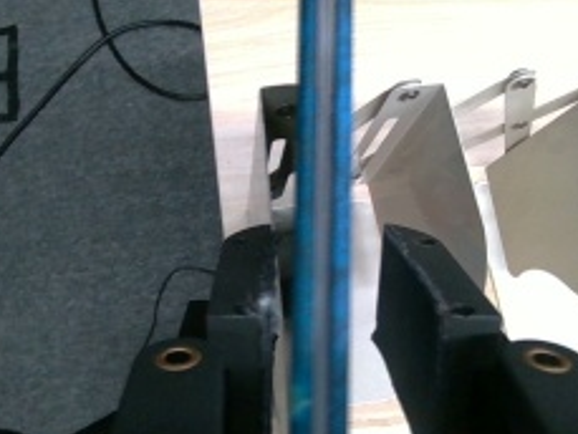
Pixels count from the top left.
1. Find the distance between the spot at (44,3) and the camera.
110.8 cm
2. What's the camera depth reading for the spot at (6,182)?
101.0 cm
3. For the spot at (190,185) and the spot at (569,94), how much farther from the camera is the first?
76.4 cm
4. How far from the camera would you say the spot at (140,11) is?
112.5 cm
